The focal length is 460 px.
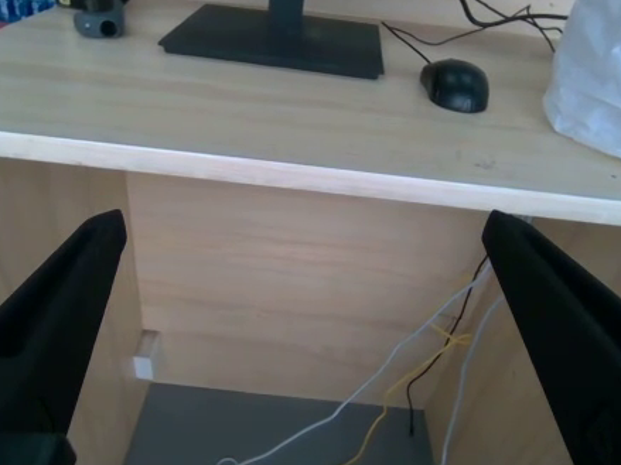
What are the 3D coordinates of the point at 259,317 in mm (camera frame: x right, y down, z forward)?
(-115, 181, 958)

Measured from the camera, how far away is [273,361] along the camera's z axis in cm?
104.8

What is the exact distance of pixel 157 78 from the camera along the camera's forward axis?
384 millimetres

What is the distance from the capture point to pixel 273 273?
34.85 inches

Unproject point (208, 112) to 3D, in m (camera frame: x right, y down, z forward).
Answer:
(-0.079, -0.091, 0.338)

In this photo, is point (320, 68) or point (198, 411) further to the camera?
point (198, 411)

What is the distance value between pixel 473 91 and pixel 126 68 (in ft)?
1.008

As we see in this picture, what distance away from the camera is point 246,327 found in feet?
3.203

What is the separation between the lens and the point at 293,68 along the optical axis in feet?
1.422

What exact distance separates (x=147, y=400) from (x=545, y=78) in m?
1.028

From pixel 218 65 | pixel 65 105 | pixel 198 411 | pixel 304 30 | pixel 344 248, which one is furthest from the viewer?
pixel 198 411

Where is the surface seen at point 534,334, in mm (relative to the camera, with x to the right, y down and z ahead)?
(51, 24, 109)

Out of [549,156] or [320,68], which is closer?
[549,156]

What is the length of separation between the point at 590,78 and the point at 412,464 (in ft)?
3.102

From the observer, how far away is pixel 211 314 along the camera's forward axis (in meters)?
0.951

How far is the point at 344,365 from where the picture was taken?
1.060m

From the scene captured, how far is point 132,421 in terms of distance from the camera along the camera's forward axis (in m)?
0.985

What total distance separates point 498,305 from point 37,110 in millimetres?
814

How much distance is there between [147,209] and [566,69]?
0.647 metres

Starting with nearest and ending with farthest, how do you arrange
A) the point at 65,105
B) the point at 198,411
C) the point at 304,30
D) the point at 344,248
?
the point at 65,105 → the point at 304,30 → the point at 344,248 → the point at 198,411

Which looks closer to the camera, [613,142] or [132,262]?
[613,142]

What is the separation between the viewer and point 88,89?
0.354m

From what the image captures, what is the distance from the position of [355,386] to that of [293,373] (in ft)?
0.525
